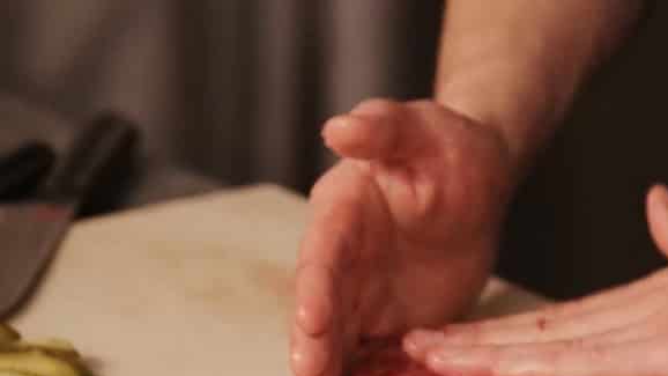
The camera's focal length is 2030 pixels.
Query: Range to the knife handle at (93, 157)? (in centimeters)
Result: Roughly 123.1 cm from the viewpoint.
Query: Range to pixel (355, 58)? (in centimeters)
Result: Roughly 150.9 cm from the viewpoint.
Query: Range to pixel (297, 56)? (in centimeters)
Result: Roughly 158.8 cm from the viewpoint.
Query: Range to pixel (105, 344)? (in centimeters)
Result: Roughly 95.7 cm from the viewpoint.
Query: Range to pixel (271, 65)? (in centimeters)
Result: Roughly 160.4 cm from the viewpoint.
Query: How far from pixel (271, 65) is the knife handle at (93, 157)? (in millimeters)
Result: About 391 mm.
